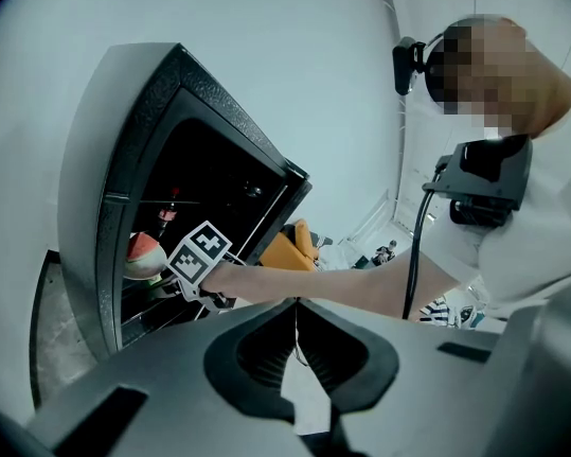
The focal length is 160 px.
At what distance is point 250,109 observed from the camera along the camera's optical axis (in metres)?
0.783

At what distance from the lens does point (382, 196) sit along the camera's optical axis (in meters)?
3.224

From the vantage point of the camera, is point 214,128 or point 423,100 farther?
point 423,100

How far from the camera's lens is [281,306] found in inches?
3.72

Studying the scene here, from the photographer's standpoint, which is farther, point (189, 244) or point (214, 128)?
point (189, 244)

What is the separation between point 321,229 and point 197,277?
222.8 cm

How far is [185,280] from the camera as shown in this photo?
0.783 feet

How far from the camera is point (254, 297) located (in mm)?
261

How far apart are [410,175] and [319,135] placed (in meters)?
3.131

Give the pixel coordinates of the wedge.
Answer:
(146, 256)

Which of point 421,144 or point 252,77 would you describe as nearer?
point 252,77

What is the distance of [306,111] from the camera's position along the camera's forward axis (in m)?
0.979

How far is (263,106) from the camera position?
805 millimetres

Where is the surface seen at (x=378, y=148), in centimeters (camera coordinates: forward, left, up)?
(185.5, -128.0, 110.2)

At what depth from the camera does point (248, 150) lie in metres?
0.197

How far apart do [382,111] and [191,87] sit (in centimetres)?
216.6

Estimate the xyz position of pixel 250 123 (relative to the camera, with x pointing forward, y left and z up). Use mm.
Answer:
(162, 42, 120)

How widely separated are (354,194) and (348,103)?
139.5 centimetres
